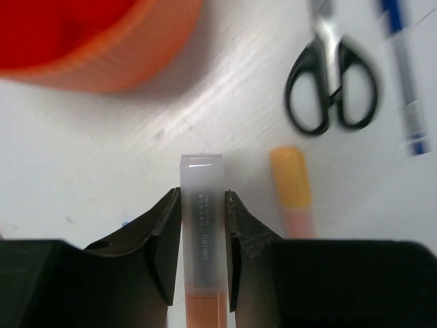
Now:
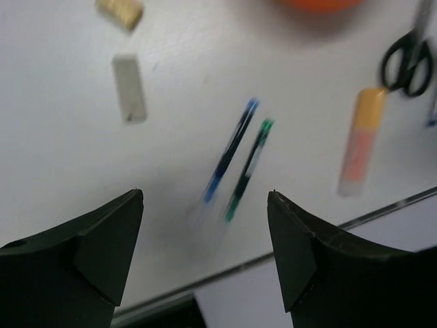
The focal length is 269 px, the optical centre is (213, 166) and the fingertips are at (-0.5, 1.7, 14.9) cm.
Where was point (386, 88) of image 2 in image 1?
[308, 134]
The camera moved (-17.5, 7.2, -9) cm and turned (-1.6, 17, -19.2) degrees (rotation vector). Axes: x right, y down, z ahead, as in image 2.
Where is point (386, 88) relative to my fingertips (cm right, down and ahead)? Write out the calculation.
Same point in image 1: (308, 134)
Lens distortion: small
Corrected for the turn = (308, 134) rotated by (1.6, -17, 19.2) degrees = (232, 147)
Parallax in x = 232 - 386 = -154 px
Pixels from centre = 232 - 213 = 19 px
Depth = (focal length * move right - pixels from centre * move ahead) / parallax = (269 * (-17.5) - 19 * (-9)) / (-154) = (-4707.5 - (-171)) / (-154) = -4536.5 / (-154) = 29.5 cm
Right of the camera ≈ 19.2 cm
Down from the camera ≈ -8.7 cm
Offset = (right, down, depth) - fingertips = (19.2, -8.7, 29.5) - (-0.5, 1.7, 14.9) = (19.7, -10.4, 14.6) cm
Between the fingers? no
